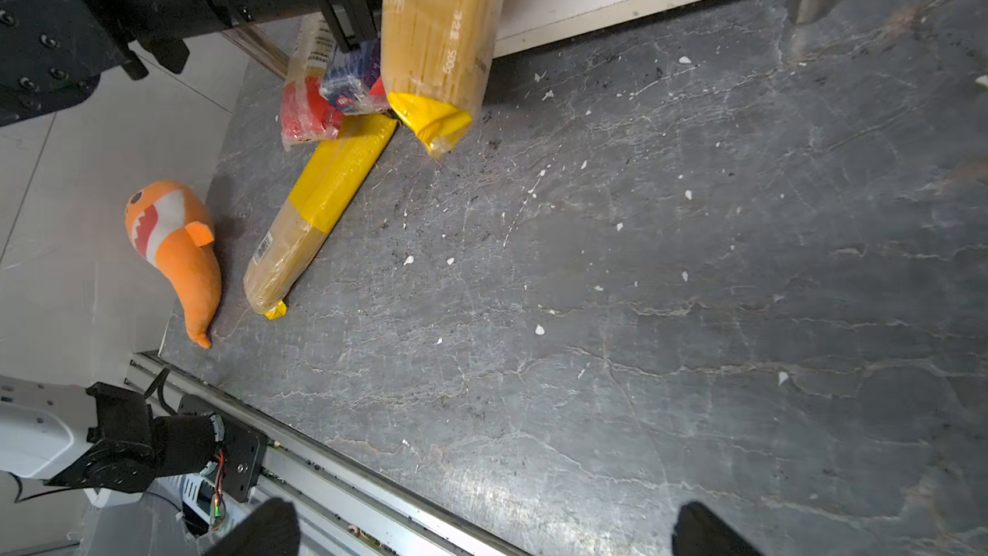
In which direction and by how much should the end effector translate sideways to align with the red-ended packet seen at (306, 112) in centimeters?
Answer: left: 16.7
In which direction and by how much should the end effector translate sideways to align with the blue-ended packet seen at (353, 80) in centimeters?
Answer: left: 10.7
Suppose you drive the end effector forward by 72 centimetres. Would you still come up short of the red-ended packet seen at (306, 112)?
Answer: no
